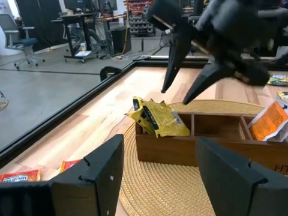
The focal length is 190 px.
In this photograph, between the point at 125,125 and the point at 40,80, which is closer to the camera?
the point at 125,125

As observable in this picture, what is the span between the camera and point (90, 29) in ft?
14.325

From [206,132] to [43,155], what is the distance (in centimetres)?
27.3

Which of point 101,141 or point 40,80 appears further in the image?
point 40,80

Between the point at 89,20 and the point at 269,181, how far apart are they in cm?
458.8

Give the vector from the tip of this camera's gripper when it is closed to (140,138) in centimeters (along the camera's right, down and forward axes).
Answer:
(-1.6, 2.3, 16.8)

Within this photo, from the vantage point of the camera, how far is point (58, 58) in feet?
15.363

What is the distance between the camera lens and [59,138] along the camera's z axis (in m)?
0.351

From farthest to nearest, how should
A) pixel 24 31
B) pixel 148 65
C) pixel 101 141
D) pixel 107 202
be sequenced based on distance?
1. pixel 24 31
2. pixel 148 65
3. pixel 101 141
4. pixel 107 202

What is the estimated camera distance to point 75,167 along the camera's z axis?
0.068m

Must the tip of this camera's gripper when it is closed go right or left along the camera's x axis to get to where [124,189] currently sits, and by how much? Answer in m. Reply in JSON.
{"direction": "left", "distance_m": 0.035}

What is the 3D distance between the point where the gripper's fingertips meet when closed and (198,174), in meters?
0.174

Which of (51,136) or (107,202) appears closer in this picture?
(107,202)

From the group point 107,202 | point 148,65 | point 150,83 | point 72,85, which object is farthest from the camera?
point 72,85

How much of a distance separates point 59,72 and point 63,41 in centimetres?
170.0

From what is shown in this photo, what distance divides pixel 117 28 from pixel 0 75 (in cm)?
253.4

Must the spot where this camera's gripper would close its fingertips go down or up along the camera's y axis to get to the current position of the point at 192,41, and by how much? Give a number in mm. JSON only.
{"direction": "up", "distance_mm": 109}

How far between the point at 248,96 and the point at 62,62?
4.580 meters

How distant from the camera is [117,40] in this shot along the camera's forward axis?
4.192 metres

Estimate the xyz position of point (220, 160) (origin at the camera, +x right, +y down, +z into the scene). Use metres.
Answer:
(0.031, 0.022, 0.079)

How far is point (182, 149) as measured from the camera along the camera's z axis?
0.268m

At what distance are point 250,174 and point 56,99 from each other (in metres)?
2.848

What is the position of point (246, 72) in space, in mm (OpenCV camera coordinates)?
(139, -48, 261)

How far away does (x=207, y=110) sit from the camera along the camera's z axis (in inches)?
16.71

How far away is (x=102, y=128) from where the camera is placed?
37.2 cm

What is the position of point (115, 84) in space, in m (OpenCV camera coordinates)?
(-0.087, -0.069, 0.586)

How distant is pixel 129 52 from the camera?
171.49 inches
